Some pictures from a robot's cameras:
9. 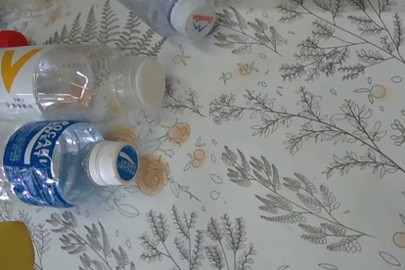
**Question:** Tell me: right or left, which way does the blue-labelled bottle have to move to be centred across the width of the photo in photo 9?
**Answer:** right

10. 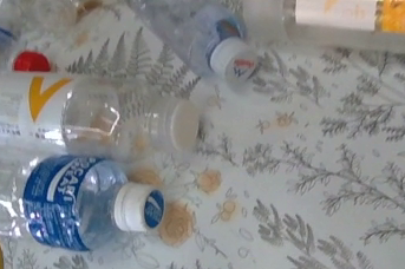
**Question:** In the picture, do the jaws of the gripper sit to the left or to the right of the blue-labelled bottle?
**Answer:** right

